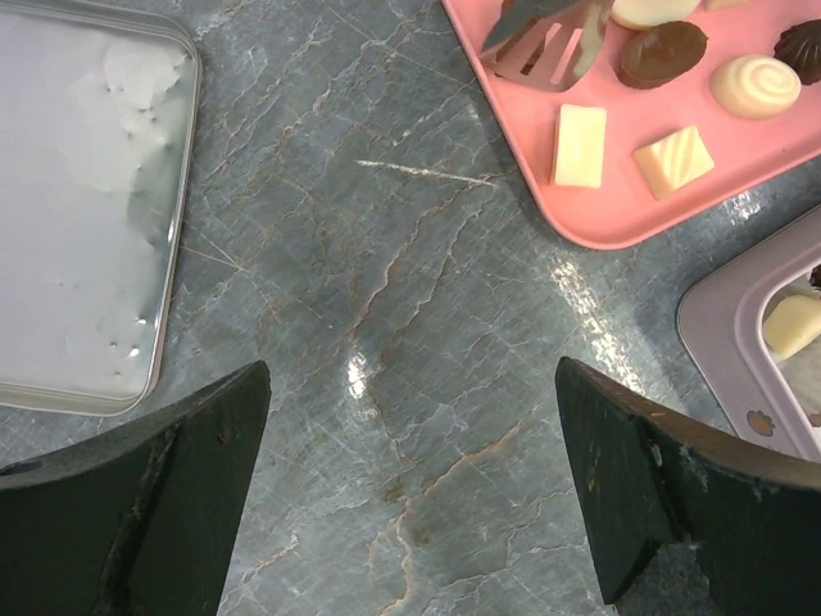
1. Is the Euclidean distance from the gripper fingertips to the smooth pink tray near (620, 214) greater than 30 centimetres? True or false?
false
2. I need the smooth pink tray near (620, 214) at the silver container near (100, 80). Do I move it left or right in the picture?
left
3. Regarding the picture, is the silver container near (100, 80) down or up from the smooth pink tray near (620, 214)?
up
